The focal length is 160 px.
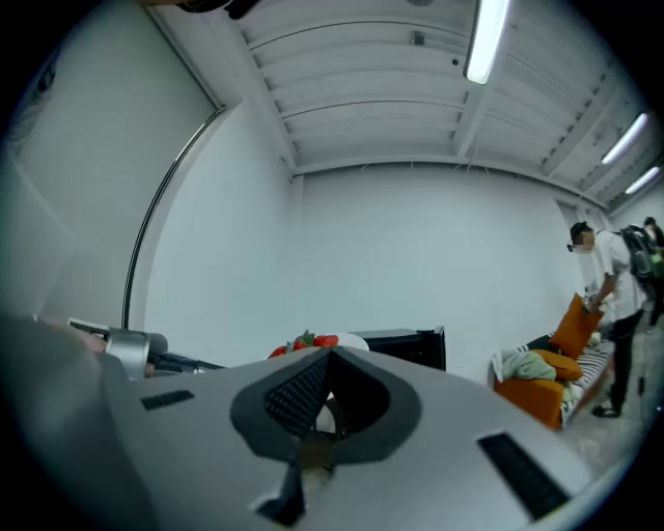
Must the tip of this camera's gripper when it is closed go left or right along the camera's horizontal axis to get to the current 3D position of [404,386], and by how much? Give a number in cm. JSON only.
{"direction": "right", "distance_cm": 3.8}

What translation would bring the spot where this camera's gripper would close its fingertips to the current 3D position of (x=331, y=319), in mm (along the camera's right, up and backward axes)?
(-13, -376, -1132)

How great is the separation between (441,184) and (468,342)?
5.333 ft

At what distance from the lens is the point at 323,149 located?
1.539 meters

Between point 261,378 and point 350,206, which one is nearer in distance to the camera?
point 261,378

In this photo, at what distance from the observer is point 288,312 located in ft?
4.255

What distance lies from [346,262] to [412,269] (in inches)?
22.51

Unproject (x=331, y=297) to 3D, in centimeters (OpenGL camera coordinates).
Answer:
(-2.0, -24.8, -128.7)

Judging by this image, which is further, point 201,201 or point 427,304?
point 427,304

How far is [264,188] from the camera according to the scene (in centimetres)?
116.6

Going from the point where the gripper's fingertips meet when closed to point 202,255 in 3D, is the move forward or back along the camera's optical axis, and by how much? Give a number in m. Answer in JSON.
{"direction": "forward", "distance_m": 0.536}

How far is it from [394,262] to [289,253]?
0.949 metres

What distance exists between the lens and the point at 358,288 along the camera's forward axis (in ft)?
4.180

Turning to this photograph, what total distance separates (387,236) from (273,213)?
1044mm

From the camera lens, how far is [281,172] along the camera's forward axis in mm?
1449

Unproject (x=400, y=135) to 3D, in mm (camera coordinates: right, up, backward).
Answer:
(729, 1440, -1331)

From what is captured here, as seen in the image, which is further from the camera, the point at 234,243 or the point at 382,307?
the point at 382,307

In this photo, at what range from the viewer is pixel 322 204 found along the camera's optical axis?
1556 millimetres

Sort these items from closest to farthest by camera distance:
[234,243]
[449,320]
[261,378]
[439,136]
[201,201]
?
[261,378]
[201,201]
[234,243]
[449,320]
[439,136]

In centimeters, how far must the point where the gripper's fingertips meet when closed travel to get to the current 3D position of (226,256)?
93.0

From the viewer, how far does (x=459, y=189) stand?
138.2cm

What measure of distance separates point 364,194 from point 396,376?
66.43 inches

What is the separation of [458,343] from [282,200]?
207.5 cm

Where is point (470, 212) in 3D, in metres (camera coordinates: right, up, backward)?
(1.440, 0.585, -1.295)

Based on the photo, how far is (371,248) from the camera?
134.9 cm

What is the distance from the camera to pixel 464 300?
3.620 ft

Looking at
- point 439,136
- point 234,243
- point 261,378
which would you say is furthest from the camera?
point 439,136
